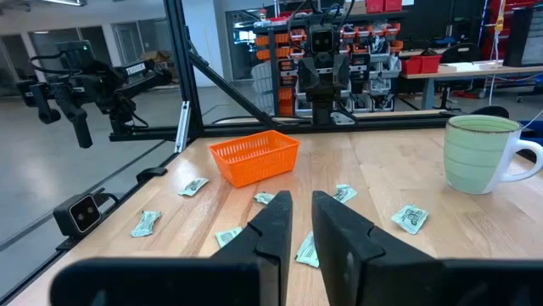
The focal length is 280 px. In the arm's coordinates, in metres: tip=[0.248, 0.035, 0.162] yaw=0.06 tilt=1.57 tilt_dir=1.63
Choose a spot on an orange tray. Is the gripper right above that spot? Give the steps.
Orange tray: pixel (255, 158)
Spot straight below the gripper: below the picture
Gap right in the picture ≈ -0.054 m
Gap up in the picture ≈ 0.355 m
Picture right, in the arm's axes = (cos(yaw), sin(yaw)) = (cos(0.06), sin(0.06)) = (0.998, 0.060)
Picture up, in the arm's axes = (-sin(yaw), cos(yaw)) = (-0.060, 0.998)
Move = gap right × picture right + gap up × picture up = -0.054 × (0.998, 0.060) + 0.355 × (-0.060, 0.998) = (-0.075, 0.351) m
Target = tip + move = (0.248, 0.035) + (-0.075, 0.351) = (0.173, 0.386) m
Distance to move = √((-0.075)² + 0.351²) = 0.359 m
Lined up (within 0.02 m)? 0.359 ≥ 0.02, so no
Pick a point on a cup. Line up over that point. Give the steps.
Cup: pixel (484, 143)
Spot straight below the gripper: below the picture
Gap right in the picture ≈ 0.267 m
Gap up in the picture ≈ 0.256 m
Picture right, in the arm's axes = (cos(yaw), sin(yaw)) = (cos(0.06), sin(0.06)) = (0.998, 0.060)
Picture up, in the arm's axes = (-sin(yaw), cos(yaw)) = (-0.060, 0.998)
Move = gap right × picture right + gap up × picture up = 0.267 × (0.998, 0.060) + 0.256 × (-0.060, 0.998) = (0.251, 0.272) m
Target = tip + move = (0.248, 0.035) + (0.251, 0.272) = (0.499, 0.307) m
Distance to move = √(0.251² + 0.272²) = 0.370 m
Lined up before the move (within 0.02 m)? 0.370 ≥ 0.02, so no
